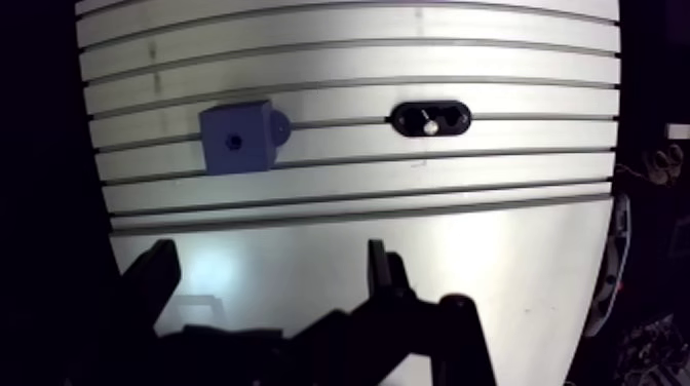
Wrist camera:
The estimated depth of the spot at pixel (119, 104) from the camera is 47 centimeters.
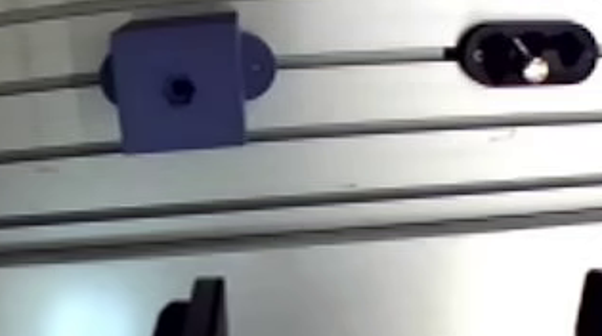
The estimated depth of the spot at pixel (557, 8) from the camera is 50 centimeters.
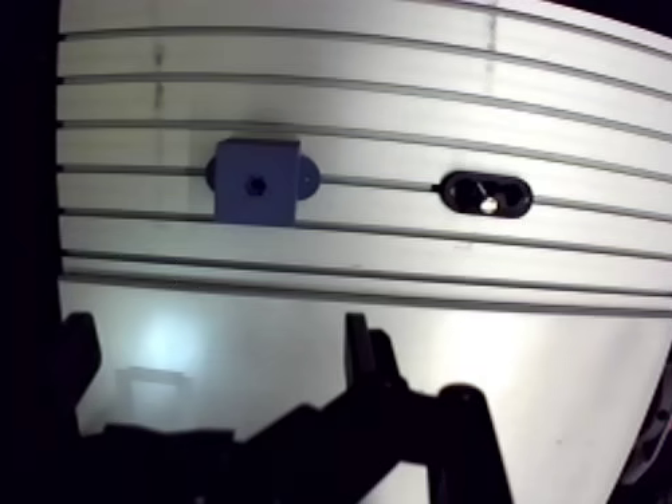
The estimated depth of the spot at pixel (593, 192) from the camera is 54 centimeters.
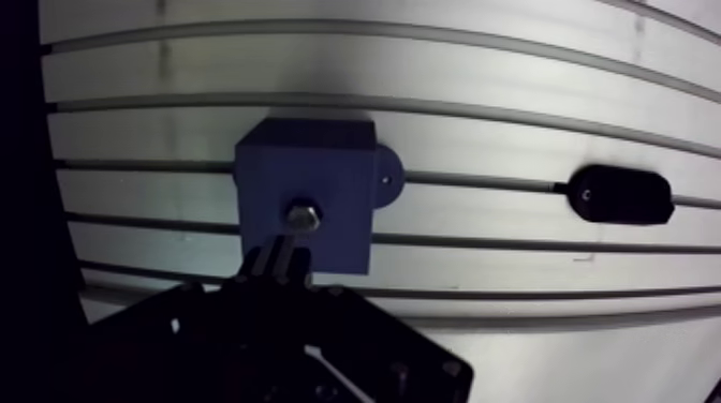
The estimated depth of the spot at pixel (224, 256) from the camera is 32 centimeters.
